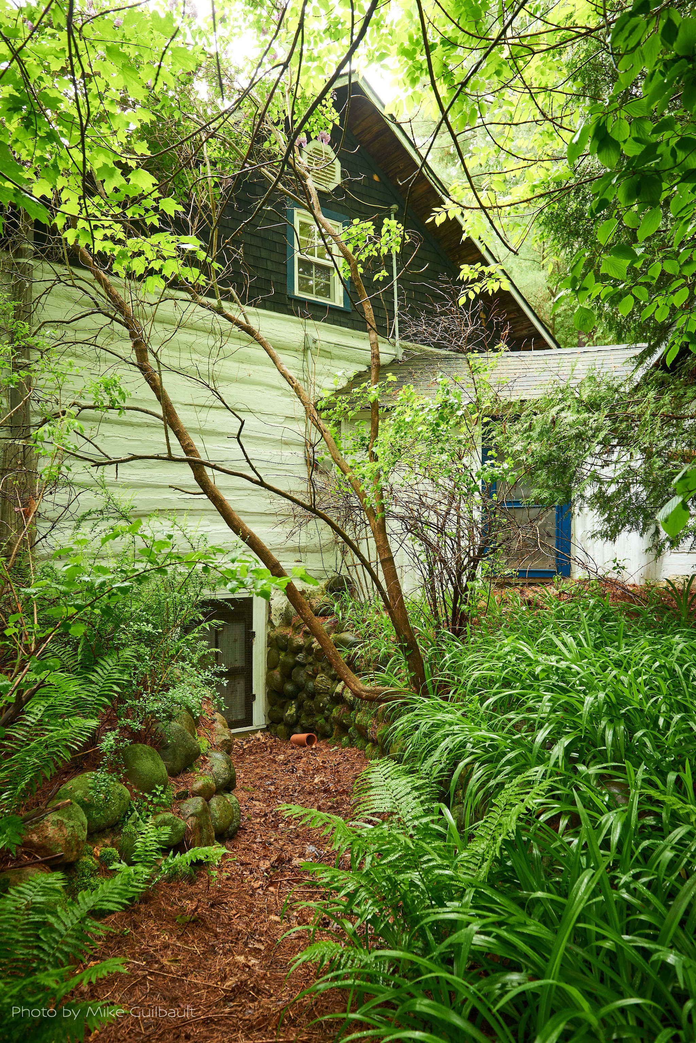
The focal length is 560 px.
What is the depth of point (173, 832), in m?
2.934
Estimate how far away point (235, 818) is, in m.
3.582
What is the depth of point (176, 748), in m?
3.494
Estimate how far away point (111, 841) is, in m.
2.746
